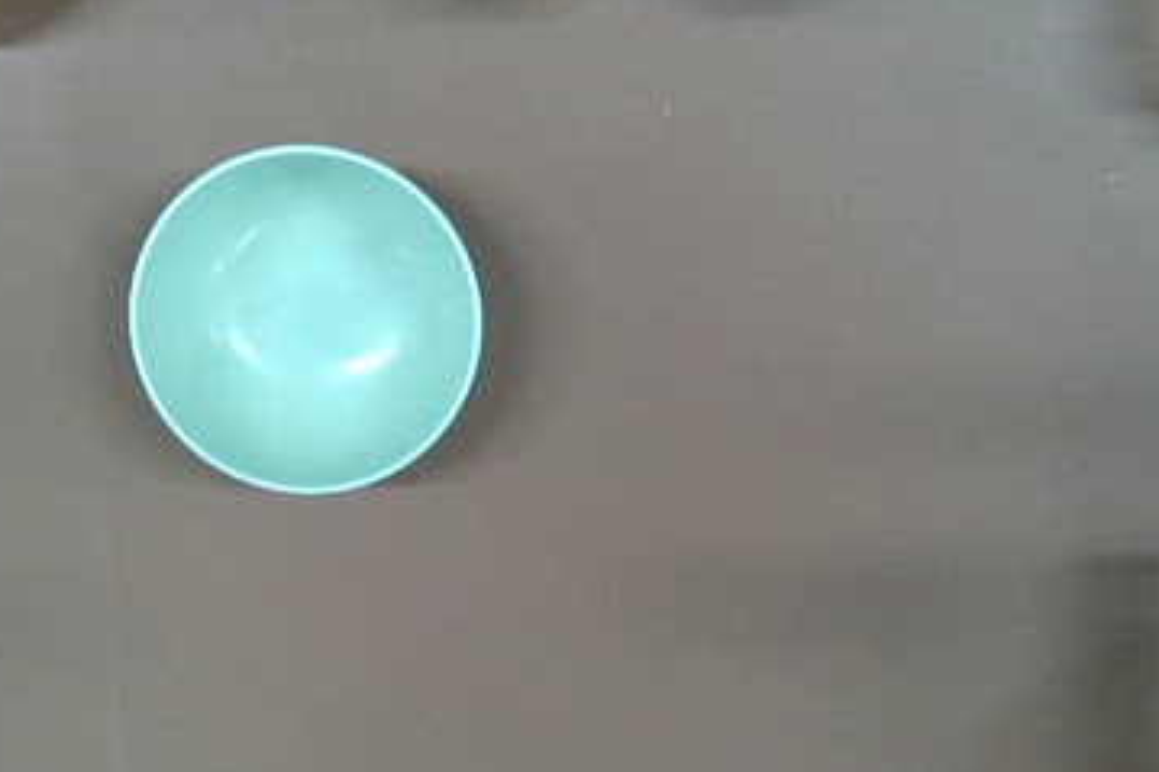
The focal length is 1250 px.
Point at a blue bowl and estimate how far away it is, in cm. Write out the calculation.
Location: (308, 302)
Edges: (130, 319), (482, 319)
Span in the image = 482 - 130 = 352 px
Actual span ≈ 13.9 cm
Distance from the camera = focal length * actual span / span in the image = 1250 * 13.9 / 352 = 49.4 cm
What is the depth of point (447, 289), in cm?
50.9
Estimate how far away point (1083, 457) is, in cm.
54.6
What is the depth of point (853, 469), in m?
0.548
